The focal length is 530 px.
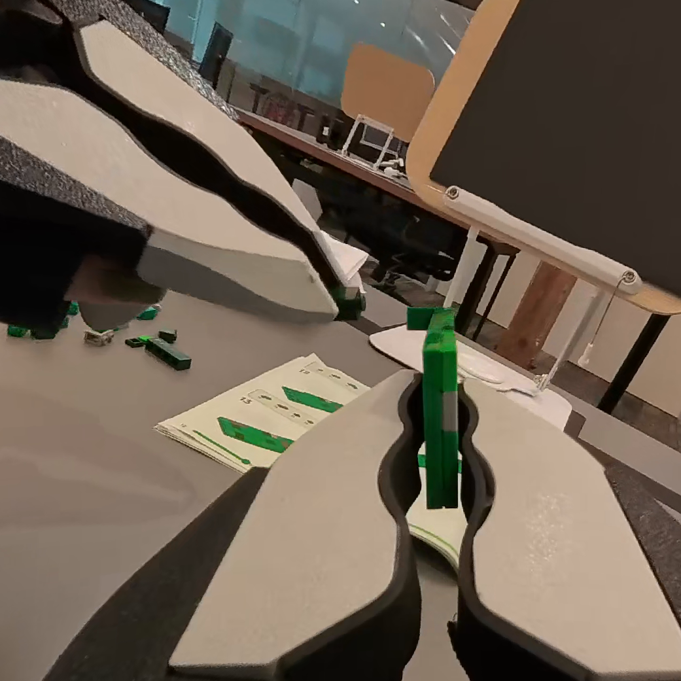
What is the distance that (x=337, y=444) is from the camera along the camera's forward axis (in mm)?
100

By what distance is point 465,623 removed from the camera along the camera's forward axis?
0.065 meters

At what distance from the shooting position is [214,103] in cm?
17.8

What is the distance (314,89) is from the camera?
4.728 m

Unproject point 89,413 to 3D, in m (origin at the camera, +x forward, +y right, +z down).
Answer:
(0.312, -0.129, 0.043)

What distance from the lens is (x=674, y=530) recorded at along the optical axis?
70mm

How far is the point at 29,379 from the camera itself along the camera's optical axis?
325mm

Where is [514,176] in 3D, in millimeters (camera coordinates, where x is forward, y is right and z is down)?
(525, 177, -157)

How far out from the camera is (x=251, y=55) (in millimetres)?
4979

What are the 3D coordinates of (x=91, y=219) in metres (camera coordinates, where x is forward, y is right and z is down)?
(0.129, -0.050, -0.023)

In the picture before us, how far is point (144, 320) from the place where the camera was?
1.448 ft

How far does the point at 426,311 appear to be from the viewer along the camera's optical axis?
18.0 centimetres
